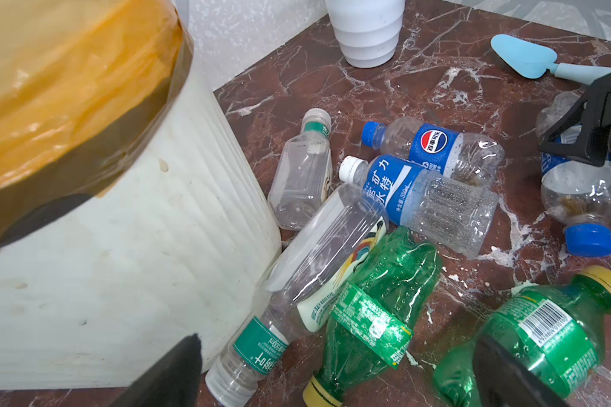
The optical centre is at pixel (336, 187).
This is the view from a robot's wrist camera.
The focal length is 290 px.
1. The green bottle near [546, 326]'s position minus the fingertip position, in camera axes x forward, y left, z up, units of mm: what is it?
[94, -140, -33]
